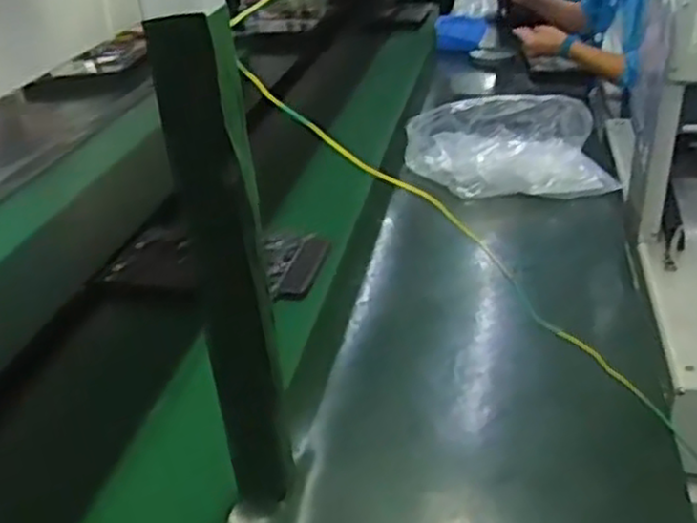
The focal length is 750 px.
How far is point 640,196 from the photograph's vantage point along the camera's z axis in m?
1.065

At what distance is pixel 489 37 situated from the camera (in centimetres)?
193.8

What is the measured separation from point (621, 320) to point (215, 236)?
70.6cm

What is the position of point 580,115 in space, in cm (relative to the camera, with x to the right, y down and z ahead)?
(34.3, -21.5, 111.7)

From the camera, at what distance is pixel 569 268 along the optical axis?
112.8 cm

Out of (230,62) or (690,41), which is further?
(690,41)

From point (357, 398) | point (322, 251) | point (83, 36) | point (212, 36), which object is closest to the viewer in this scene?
point (83, 36)

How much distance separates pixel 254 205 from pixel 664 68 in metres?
0.627

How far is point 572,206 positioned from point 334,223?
1.157 feet

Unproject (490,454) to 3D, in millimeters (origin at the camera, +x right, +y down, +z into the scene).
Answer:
(129, 176, 668)

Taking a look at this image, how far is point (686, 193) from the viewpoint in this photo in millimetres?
1118

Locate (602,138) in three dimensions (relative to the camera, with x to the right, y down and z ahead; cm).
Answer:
(48.4, -23.2, 143.2)

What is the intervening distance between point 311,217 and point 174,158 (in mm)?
648

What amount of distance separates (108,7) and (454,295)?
57.4cm

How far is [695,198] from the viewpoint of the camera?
1106 millimetres

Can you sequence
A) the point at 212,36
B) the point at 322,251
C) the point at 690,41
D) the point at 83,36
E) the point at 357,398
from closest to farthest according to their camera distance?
the point at 83,36
the point at 212,36
the point at 357,398
the point at 690,41
the point at 322,251

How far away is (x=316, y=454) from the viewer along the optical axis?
0.674 meters

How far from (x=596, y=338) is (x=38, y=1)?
0.948m

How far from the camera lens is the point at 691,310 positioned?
963 mm

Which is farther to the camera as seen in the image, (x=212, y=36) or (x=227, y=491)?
(x=227, y=491)

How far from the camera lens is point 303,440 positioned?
0.724 meters

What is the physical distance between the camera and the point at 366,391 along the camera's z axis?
2.599 ft

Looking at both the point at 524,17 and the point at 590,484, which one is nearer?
the point at 590,484
